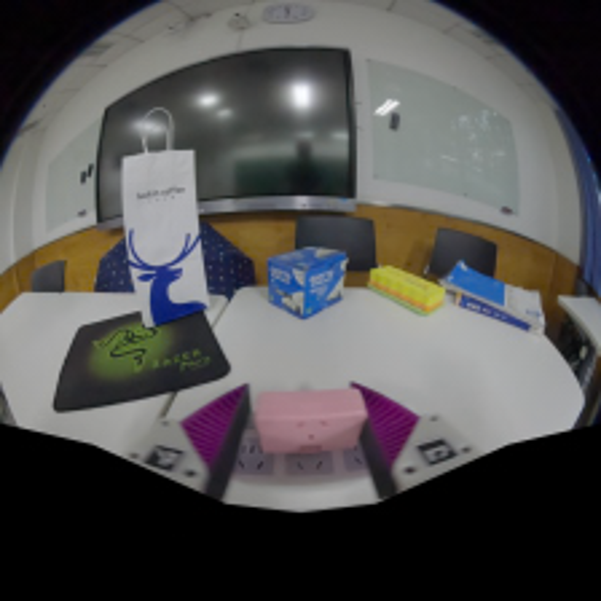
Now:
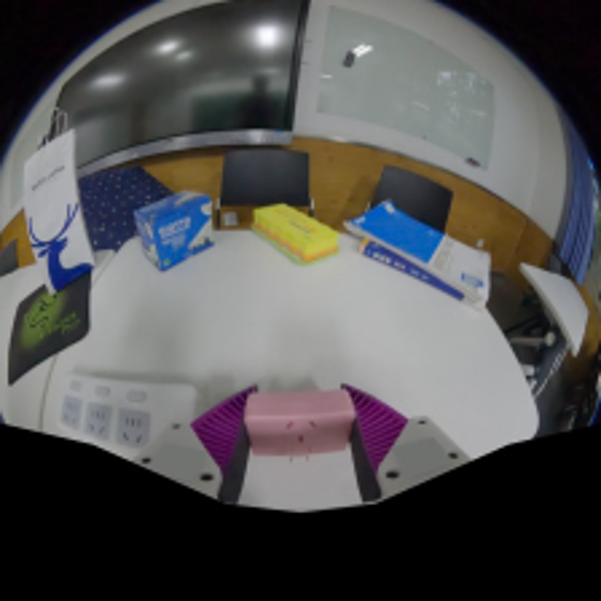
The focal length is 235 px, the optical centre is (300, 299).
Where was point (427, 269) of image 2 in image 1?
[505, 310]
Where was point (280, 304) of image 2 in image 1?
[423, 344]
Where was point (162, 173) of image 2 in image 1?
[228, 232]
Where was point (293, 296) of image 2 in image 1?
[429, 338]
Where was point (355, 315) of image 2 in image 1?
[474, 348]
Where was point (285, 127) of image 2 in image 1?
[349, 194]
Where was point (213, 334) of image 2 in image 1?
[385, 368]
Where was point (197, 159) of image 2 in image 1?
[264, 223]
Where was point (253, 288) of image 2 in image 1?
[397, 333]
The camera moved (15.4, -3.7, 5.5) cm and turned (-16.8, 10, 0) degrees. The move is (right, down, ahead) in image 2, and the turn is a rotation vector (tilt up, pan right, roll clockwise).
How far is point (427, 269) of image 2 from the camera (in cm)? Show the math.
In image 1: (505, 310)
Lens distortion: too large to triangulate
Estimated depth ≈ 36.2 cm
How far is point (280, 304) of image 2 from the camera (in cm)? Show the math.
In image 1: (423, 344)
Lens distortion: too large to triangulate
Estimated depth ≈ 29.7 cm
